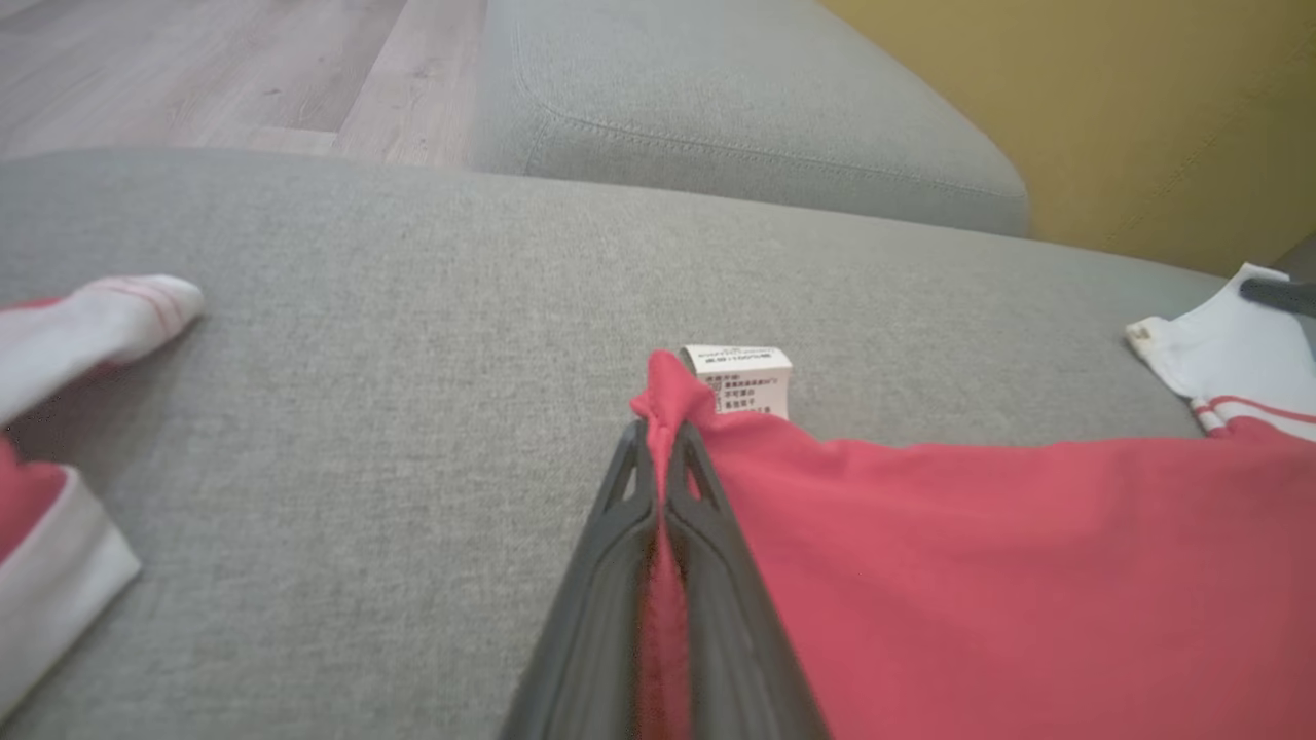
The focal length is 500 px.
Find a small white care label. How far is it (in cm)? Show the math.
Pixel: (742, 378)
Edges: (732, 411), (737, 346)
Size in pixels = sqrt((737 - 732)^2 + (411 - 346)^2) = 65 px
True size ≈ 1.9 cm
Distance = focal length * true size / size in pixels = 500 * 1.9 / 65 = 14.6 cm
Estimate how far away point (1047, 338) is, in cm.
21.6
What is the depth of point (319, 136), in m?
0.872
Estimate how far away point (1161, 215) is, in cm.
48.2
